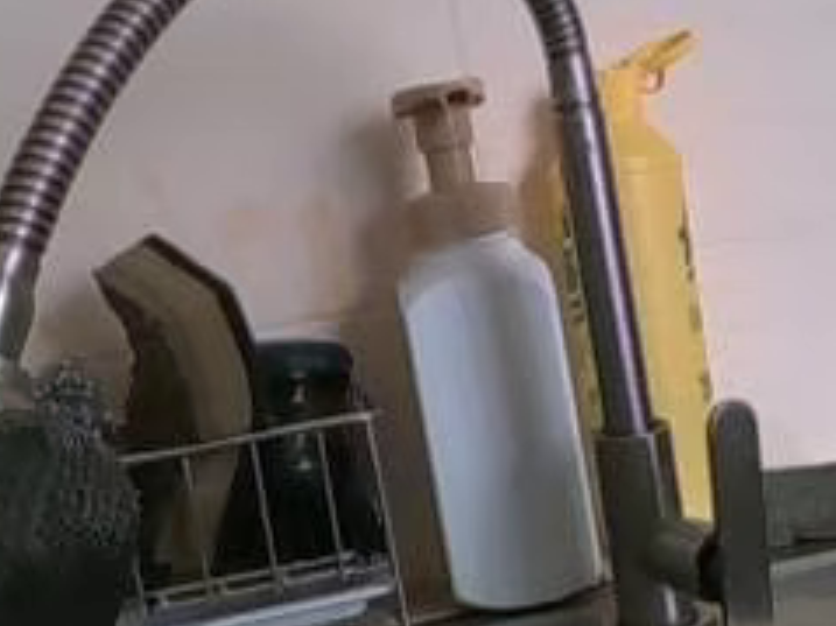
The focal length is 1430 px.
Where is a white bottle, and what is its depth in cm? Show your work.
Location: (484, 337)
Edges: (439, 82), (532, 601)
Span in pixels = √((532 − 439)² + (601 − 82)²) = 527 px
True span ≈ 18.4 cm
Distance from the camera = focal length × true span ÷ span in pixels = 1430 × 18.4 ÷ 527 = 49.9 cm
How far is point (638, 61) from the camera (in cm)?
53.5
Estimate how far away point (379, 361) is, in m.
0.529
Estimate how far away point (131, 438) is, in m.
0.479
